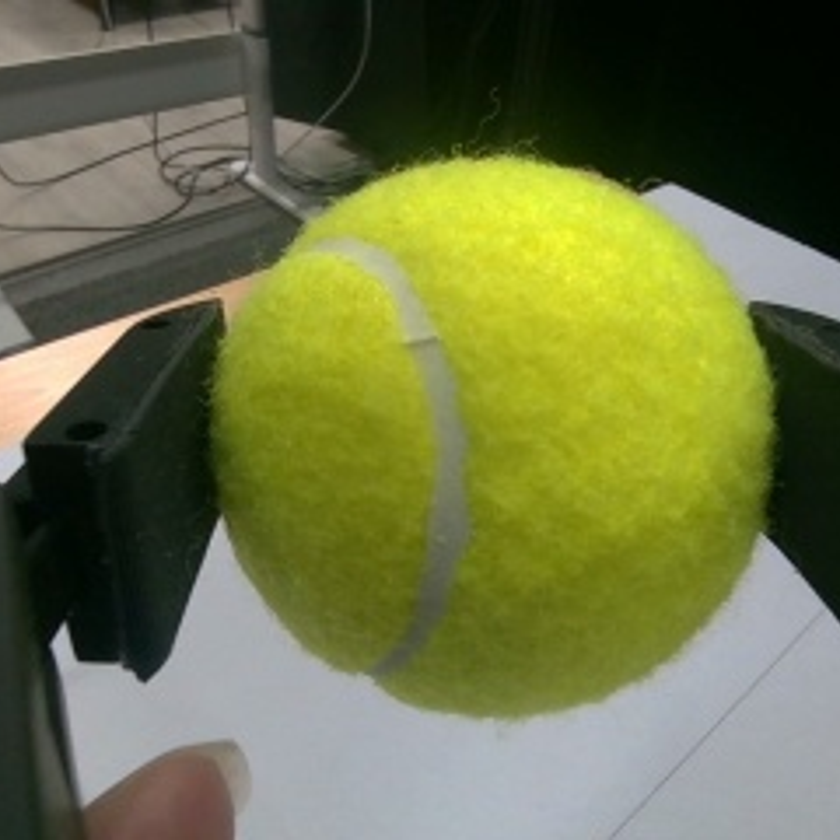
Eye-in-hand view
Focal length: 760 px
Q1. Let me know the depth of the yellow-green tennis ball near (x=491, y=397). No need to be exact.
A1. 8 cm or so.

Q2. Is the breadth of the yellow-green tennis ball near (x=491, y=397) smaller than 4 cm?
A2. Nope

